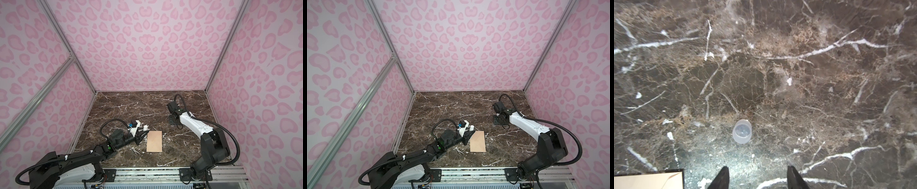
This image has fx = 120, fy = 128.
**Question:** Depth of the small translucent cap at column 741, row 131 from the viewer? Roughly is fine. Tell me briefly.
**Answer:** That's 16 centimetres.

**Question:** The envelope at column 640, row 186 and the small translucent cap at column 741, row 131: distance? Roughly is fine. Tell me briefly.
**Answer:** It comes to 16 centimetres.

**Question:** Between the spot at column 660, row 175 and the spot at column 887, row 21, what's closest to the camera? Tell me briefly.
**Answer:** It's the spot at column 660, row 175.

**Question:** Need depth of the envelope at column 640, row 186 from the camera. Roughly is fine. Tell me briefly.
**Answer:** Maybe 15 centimetres.

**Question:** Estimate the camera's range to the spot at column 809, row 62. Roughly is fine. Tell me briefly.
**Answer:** Estimated at 19 centimetres.

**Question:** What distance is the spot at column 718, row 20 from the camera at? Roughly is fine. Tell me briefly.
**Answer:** The depth is 17 centimetres.

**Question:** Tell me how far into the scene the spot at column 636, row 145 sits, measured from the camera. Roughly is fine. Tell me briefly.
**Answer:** Looks like 15 centimetres.

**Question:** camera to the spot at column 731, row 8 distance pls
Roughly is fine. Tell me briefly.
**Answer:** It's roughly 17 centimetres from the lens.

